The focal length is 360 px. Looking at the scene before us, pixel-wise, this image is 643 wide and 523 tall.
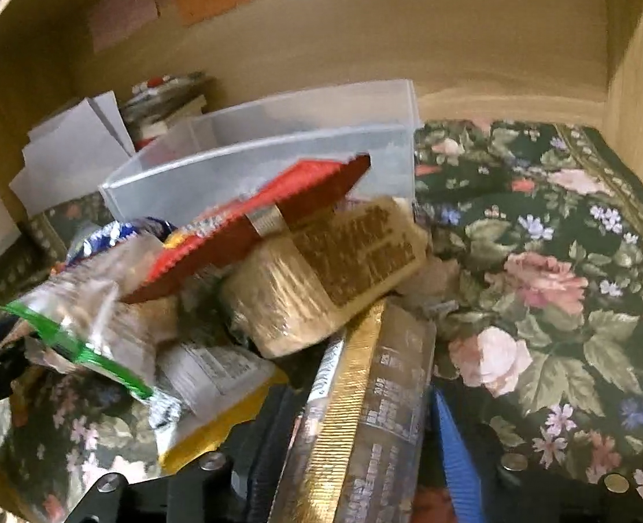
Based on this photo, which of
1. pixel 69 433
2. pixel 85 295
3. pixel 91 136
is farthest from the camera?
pixel 91 136

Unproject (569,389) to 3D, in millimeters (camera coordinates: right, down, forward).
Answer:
(92, 46, 104)

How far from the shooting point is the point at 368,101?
333mm

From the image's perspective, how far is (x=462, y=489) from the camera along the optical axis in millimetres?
66

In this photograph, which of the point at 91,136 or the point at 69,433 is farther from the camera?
the point at 91,136

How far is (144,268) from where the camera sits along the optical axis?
0.136 m

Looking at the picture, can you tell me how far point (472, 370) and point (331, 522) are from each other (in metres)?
0.087

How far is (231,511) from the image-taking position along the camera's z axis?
61mm

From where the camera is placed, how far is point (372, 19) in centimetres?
33.7

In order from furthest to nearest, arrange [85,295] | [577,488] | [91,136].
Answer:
[91,136], [85,295], [577,488]

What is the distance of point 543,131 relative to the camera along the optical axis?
1.072 ft

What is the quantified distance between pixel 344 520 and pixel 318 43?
444mm

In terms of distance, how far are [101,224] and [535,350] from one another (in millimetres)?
438

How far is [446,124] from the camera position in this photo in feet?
1.199

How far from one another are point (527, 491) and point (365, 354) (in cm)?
6.4

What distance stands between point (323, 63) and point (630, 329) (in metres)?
0.408

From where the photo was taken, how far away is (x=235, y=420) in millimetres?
129

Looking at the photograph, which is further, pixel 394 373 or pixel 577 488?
pixel 394 373

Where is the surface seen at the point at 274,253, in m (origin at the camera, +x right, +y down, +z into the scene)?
(-0.016, -0.003, 0.118)

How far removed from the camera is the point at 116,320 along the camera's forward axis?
0.117 meters

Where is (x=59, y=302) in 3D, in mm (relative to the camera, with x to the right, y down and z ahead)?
(-108, 12, 117)

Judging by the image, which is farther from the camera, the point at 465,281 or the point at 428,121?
the point at 428,121

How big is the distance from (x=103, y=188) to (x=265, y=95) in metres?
0.255
